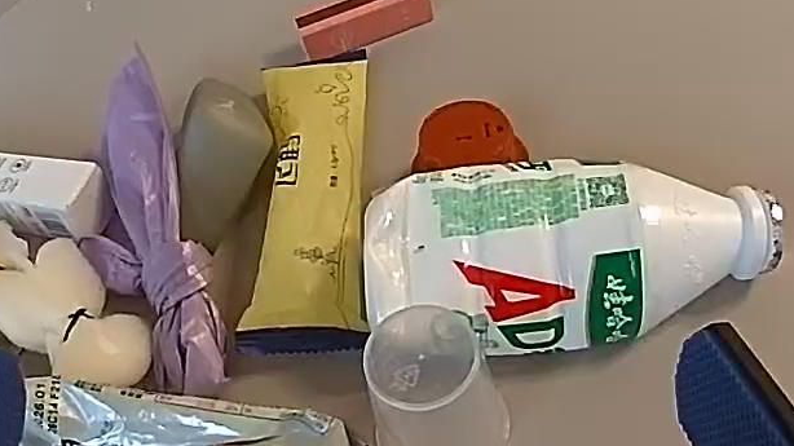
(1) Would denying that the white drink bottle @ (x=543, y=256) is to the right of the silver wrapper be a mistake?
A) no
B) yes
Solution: B) yes
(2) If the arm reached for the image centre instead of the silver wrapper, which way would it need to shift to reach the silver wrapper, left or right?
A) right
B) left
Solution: B) left
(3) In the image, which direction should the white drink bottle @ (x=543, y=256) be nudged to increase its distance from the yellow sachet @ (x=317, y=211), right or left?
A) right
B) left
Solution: A) right
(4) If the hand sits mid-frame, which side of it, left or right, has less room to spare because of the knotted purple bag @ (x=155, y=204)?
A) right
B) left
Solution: B) left
